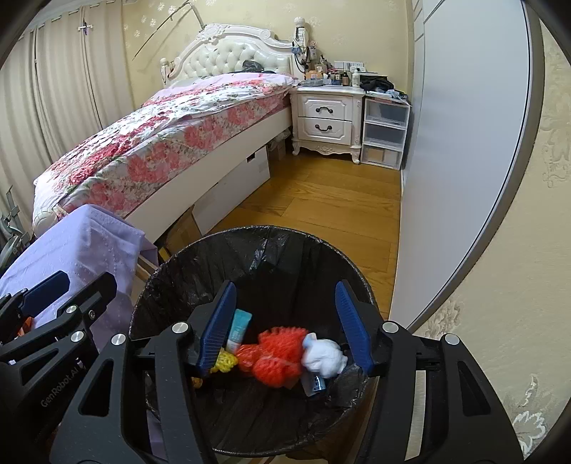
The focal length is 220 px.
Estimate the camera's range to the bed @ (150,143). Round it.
61 centimeters
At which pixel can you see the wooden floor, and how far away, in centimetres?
(321,200), 124 centimeters
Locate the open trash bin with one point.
(171,278)
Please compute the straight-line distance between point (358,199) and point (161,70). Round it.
277 centimeters
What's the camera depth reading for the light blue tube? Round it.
28 centimeters
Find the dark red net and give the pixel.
I don't see a dark red net.
